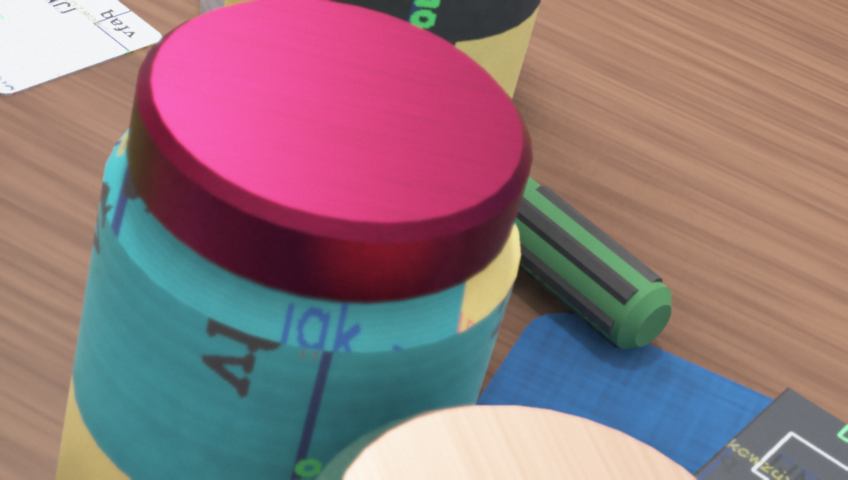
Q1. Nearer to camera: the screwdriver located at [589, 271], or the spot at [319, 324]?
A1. The closer one is the spot at [319, 324].

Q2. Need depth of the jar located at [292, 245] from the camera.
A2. The depth is 29.4 centimeters.

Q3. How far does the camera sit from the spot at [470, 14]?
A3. Approximately 42.0 centimeters.

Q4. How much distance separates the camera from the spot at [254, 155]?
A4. Looks like 30.0 centimeters.

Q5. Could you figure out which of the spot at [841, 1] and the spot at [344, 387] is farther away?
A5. The spot at [841, 1] is the more distant one.

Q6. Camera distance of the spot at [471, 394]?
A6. Looks like 33.1 centimeters.

